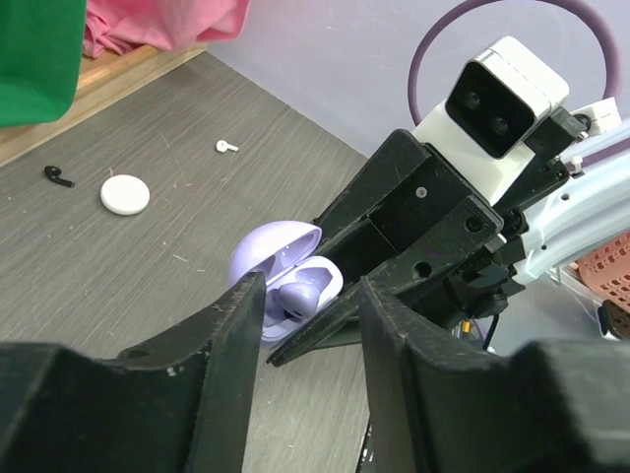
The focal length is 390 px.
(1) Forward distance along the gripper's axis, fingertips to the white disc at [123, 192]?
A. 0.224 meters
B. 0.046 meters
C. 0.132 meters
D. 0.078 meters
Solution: A
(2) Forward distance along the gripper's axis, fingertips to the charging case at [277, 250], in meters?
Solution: 0.007 meters.
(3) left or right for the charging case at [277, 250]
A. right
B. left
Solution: B
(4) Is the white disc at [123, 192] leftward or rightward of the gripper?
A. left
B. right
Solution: A
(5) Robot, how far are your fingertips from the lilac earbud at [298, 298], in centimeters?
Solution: 0.9 centimeters.
